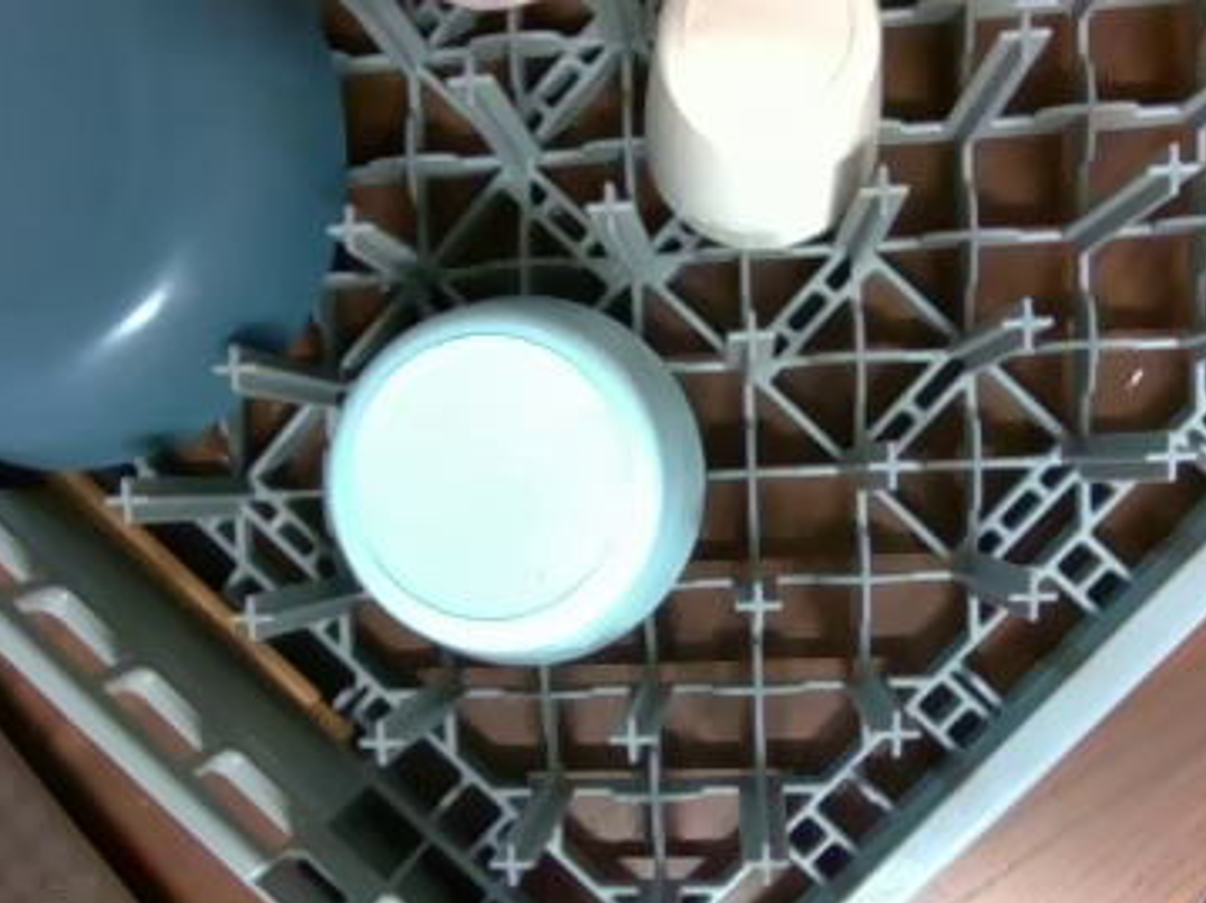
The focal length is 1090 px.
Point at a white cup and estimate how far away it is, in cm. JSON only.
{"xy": [760, 88], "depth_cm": 28.1}
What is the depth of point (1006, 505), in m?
0.37
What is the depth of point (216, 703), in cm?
37.2
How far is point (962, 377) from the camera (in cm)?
36.9
